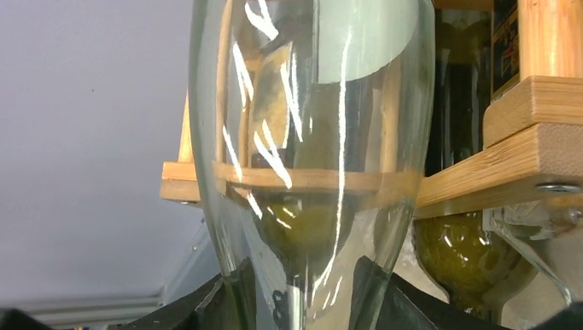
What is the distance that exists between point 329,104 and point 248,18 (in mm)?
33

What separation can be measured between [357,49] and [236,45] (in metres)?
0.03

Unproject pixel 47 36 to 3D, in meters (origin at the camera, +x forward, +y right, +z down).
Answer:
(0.364, -0.230, -0.121)

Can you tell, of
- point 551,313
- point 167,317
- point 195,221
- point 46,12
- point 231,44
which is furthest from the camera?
point 195,221

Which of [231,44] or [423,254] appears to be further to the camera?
[423,254]

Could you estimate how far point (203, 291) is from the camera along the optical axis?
0.342 feet

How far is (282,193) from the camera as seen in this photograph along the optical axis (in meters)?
0.10

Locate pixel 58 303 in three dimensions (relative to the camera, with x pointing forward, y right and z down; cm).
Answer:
(58.3, -36.2, 21.4)

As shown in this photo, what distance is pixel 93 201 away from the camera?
507mm

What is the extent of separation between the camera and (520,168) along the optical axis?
0.212 feet

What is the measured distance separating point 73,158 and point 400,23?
0.46 meters

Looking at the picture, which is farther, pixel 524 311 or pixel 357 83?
pixel 524 311

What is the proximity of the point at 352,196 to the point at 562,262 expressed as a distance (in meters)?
0.09

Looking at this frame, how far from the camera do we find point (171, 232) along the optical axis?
23.83 inches

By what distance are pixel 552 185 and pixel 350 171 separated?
1.80 inches

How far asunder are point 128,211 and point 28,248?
0.434ft

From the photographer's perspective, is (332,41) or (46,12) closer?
(332,41)

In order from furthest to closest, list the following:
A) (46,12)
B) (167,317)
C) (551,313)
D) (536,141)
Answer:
(46,12) > (551,313) > (167,317) > (536,141)

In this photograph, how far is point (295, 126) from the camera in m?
0.10

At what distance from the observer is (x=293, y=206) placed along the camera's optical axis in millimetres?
98

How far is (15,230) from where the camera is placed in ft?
1.59

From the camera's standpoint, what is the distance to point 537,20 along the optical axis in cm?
7.0

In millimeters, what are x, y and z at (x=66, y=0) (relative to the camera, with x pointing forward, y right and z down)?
(351, -205, -150)
